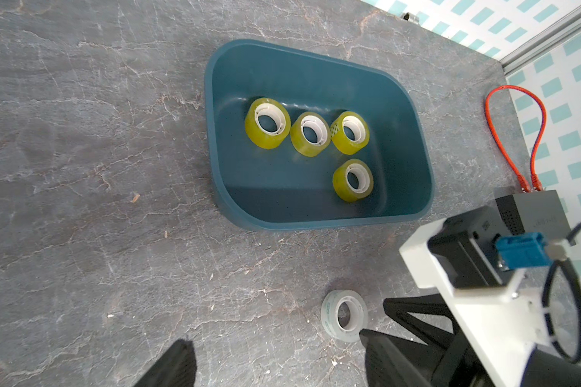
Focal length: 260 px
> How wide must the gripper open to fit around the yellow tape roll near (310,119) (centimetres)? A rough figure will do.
Around 5 cm across.
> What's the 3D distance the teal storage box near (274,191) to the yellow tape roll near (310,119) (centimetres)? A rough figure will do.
Estimated: 10 cm.
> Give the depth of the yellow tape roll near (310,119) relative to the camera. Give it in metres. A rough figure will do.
Roughly 0.31 m.
